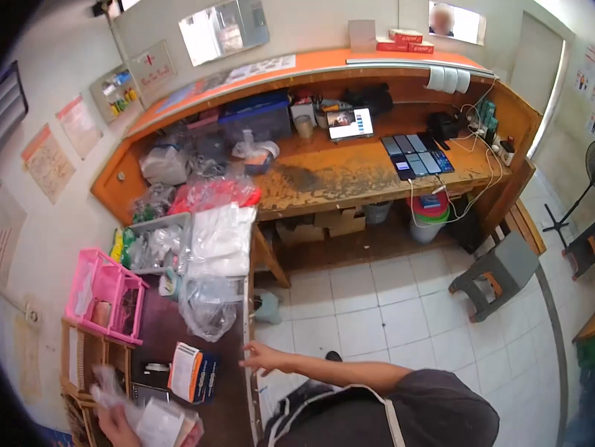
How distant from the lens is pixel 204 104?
0.93 metres

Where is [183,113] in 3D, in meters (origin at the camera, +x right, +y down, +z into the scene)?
(-0.578, -0.531, 0.934)

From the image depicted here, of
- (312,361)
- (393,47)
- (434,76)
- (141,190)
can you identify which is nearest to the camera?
(312,361)

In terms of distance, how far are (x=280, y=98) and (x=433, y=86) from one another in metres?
0.82

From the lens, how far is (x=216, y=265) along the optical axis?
0.81 meters

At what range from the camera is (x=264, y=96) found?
111.6 centimetres

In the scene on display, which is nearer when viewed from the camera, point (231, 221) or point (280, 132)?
point (231, 221)

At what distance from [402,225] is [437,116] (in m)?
0.82

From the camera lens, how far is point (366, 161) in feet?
3.48

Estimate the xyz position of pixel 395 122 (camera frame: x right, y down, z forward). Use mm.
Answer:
(570, -603, 1168)

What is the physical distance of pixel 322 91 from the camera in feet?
4.04

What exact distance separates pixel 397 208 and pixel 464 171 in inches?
26.69

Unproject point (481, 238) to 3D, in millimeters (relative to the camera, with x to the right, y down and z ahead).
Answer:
(1351, 115, 1284)

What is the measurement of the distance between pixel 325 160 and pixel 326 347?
45.78 inches

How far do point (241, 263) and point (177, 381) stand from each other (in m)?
0.49

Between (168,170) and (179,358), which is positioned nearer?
(179,358)

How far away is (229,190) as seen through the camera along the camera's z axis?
105.8 centimetres

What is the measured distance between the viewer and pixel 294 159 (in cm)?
116.0

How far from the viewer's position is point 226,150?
4.148ft

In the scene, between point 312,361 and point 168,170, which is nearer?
point 312,361

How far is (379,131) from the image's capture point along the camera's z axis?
1.17 m

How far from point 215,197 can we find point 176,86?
0.94 m

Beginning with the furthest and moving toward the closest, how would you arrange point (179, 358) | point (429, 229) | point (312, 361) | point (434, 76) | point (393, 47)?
1. point (429, 229)
2. point (393, 47)
3. point (434, 76)
4. point (179, 358)
5. point (312, 361)
